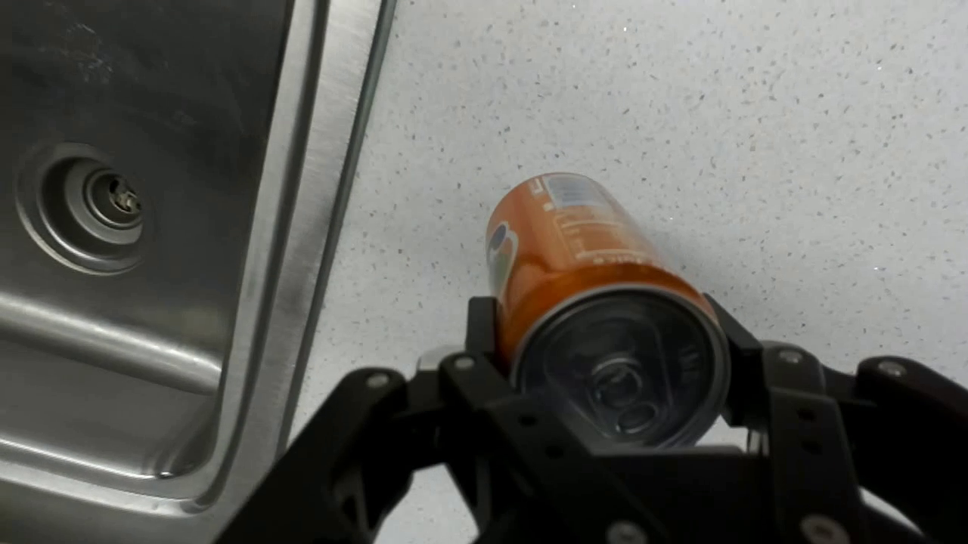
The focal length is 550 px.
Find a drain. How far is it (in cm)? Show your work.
Pixel: (82, 208)
Edges: (48, 253), (119, 171)
Size in pixels = √((119 − 48)² + (253 − 171)²) = 108 px
Actual size ≈ 9.8 cm
Depth = focal length × actual size ÷ size in pixels = 550 × 9.8 ÷ 108 = 49.9 cm
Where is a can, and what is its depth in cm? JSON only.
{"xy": [613, 350], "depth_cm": 13.8}
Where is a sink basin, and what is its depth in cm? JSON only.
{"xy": [186, 106], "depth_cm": 42.8}
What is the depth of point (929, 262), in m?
0.328
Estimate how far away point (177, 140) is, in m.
0.440
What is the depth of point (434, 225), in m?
0.324
